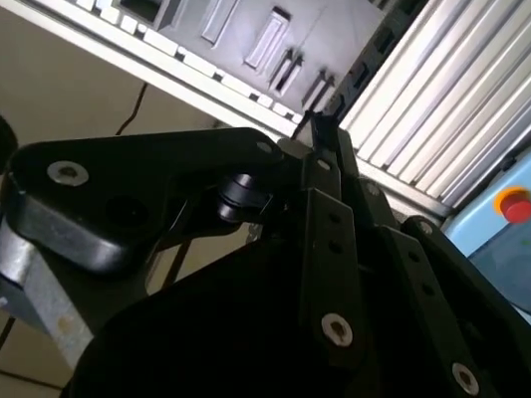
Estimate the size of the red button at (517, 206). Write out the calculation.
Actual size ≈ 2.8 cm
Edges: (503, 215), (530, 200)
Apparent size = √((530 - 503)² + (215 - 200)²) = 31 px
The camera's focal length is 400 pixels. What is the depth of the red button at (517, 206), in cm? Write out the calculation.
Distance = focal length · actual size / apparent size = 400 · 2.8 / 31 = 36.1 cm
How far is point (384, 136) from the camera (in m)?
0.413
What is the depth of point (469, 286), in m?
0.096
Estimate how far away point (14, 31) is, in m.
0.360
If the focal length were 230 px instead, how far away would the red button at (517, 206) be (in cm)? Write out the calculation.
Distance = focal length · actual size / apparent size = 230 · 2.8 / 31 = 20.8 cm
